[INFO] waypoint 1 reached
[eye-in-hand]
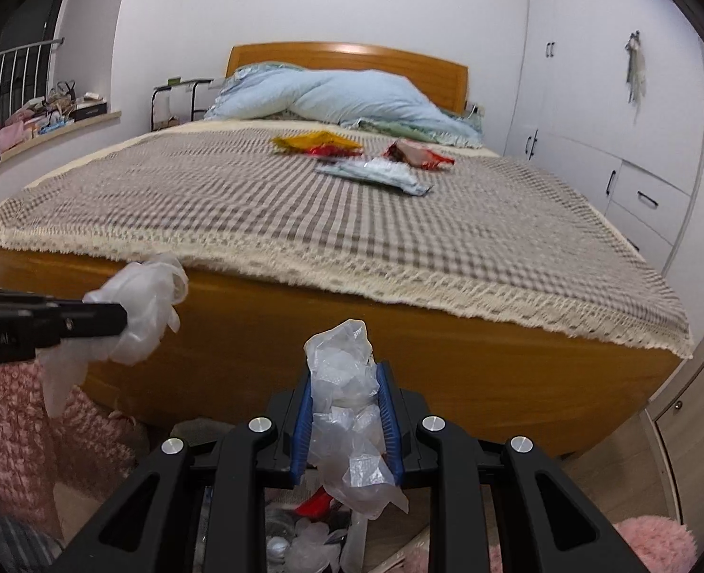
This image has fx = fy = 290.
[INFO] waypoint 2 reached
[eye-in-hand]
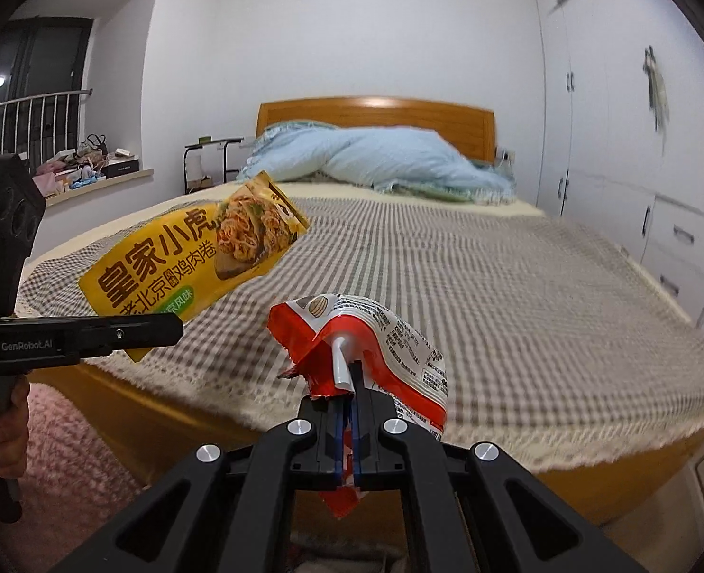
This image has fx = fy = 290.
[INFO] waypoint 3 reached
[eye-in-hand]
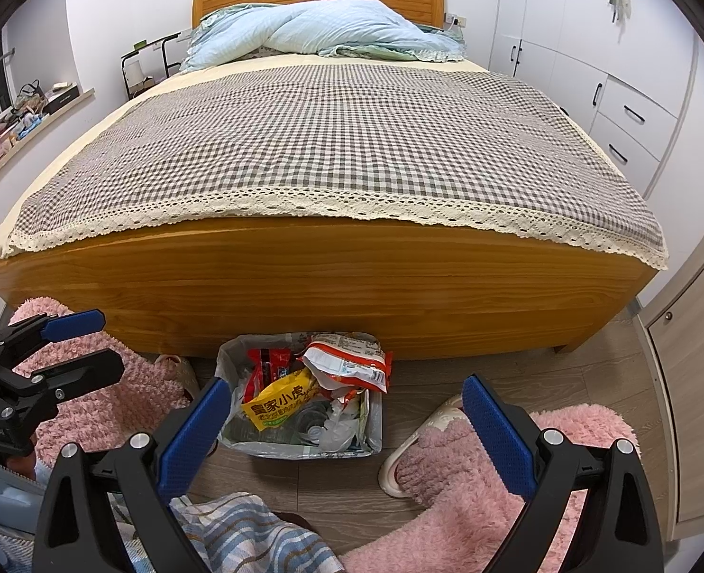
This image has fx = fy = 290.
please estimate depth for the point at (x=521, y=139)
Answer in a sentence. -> The z-distance from the camera to the point at (x=521, y=139) is 17.0 inches.
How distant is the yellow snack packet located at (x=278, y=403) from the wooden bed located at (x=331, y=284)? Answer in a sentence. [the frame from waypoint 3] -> The real-world distance between the wooden bed located at (x=331, y=284) and the yellow snack packet located at (x=278, y=403) is approximately 8.3 inches.
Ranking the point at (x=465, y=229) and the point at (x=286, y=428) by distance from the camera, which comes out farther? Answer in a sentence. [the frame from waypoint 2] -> From the camera's viewpoint, the farther of the point at (x=465, y=229) and the point at (x=286, y=428) is the point at (x=465, y=229).
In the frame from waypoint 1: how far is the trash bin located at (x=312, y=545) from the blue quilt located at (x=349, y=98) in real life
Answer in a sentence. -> The distance from the blue quilt located at (x=349, y=98) to the trash bin located at (x=312, y=545) is 56.4 inches.
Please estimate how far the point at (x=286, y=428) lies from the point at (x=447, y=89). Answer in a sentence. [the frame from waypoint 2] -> The vector from the point at (x=286, y=428) to the point at (x=447, y=89) has a length of 89.9 inches.
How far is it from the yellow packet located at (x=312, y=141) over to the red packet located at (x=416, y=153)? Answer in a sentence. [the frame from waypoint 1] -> The yellow packet located at (x=312, y=141) and the red packet located at (x=416, y=153) are 8.0 inches apart.
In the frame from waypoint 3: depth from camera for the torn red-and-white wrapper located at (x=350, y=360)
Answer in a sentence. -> The image puts the torn red-and-white wrapper located at (x=350, y=360) at a depth of 16.7 inches.
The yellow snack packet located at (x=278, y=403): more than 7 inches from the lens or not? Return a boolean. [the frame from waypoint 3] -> true
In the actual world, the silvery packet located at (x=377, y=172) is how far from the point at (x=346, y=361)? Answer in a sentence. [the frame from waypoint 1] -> Taking depth into account, the silvery packet located at (x=377, y=172) and the point at (x=346, y=361) are 15.5 inches apart.
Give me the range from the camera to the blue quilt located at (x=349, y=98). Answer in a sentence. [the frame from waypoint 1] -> The z-distance from the camera to the blue quilt located at (x=349, y=98) is 43.9 inches.
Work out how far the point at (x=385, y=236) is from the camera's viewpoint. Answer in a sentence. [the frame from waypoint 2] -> The camera sees the point at (x=385, y=236) at a depth of 22.3 inches.
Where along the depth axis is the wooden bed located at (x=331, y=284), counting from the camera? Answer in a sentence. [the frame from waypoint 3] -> The distance from the camera to the wooden bed located at (x=331, y=284) is 14.8 inches.
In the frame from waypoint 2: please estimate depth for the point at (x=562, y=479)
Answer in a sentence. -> The point at (x=562, y=479) lies at roughly 5.2 inches from the camera.
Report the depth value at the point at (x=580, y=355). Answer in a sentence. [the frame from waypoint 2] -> The distance between the camera and the point at (x=580, y=355) comes out to 9.3 inches.
